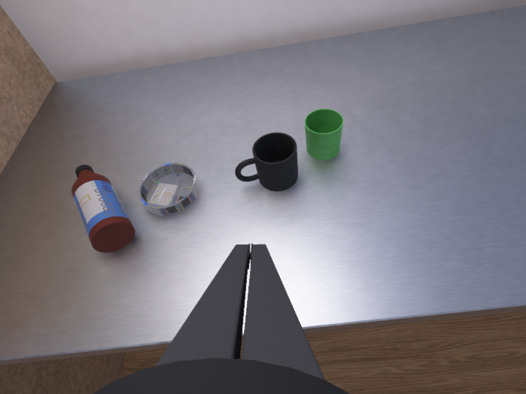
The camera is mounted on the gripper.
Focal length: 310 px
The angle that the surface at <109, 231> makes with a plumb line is 0 deg.
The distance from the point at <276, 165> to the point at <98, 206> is 11.5 inches.
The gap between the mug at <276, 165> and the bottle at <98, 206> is 7.4 inches.
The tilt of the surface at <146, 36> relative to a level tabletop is 90 deg.
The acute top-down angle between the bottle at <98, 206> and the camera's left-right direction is 55 deg.
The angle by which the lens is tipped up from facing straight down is 37 deg.
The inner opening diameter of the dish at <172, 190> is 3.9 inches.
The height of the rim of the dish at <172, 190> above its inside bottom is 0.9 inches.
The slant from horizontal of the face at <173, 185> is 0 deg.
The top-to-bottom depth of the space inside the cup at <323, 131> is 2.5 inches.
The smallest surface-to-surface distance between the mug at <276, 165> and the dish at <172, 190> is 3.0 inches.
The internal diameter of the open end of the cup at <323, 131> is 2.5 inches.
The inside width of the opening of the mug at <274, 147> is 2.7 inches.
